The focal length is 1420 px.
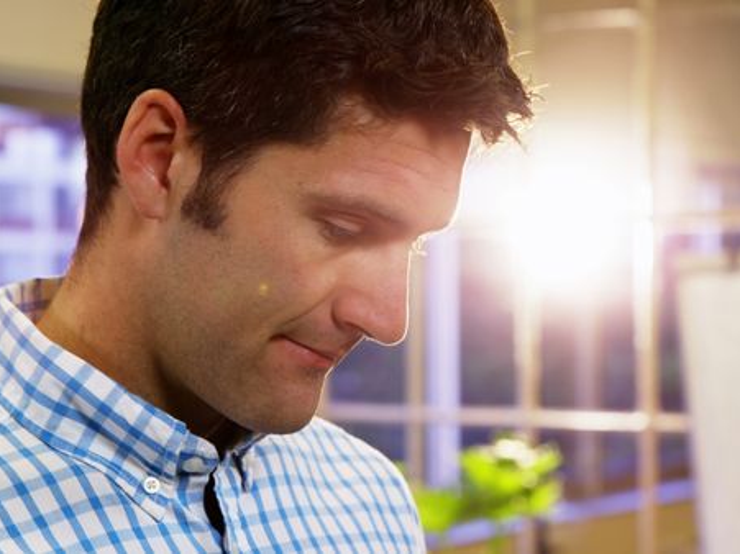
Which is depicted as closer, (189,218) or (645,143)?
(189,218)

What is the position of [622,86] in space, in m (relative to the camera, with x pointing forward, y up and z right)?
(3.90, 0.52, 0.69)

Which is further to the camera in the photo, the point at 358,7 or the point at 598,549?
the point at 598,549

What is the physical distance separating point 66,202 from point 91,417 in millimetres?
4604

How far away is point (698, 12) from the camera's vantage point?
12.4 ft

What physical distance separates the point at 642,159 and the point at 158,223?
3.09 metres

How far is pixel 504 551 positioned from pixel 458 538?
166 mm

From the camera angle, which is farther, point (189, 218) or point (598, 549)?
point (598, 549)

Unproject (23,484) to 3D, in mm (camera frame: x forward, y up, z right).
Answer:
(852, -126, -210)

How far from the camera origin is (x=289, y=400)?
888 mm

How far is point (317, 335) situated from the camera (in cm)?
89

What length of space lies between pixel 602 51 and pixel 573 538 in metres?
1.41

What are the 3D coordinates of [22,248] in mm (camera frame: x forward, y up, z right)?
(4892, 100, -1208)

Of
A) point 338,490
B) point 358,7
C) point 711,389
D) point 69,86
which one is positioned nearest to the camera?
point 358,7

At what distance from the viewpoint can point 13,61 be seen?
349cm

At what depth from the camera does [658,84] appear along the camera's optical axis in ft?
12.5

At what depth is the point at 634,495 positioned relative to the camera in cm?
393

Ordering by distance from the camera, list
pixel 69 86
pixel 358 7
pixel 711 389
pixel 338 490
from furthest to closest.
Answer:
pixel 69 86
pixel 711 389
pixel 338 490
pixel 358 7

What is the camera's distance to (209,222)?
89 centimetres

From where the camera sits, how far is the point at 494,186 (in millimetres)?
4183

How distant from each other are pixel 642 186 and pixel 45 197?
7.71 feet

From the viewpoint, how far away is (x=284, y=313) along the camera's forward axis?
884 mm

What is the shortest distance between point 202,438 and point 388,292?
0.52 ft
